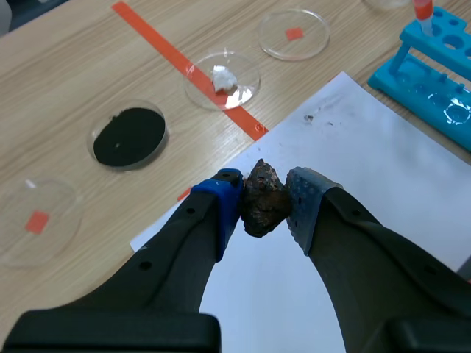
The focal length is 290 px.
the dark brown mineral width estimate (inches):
1.0
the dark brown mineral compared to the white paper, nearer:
dark brown mineral
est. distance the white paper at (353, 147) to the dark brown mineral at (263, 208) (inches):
7.8
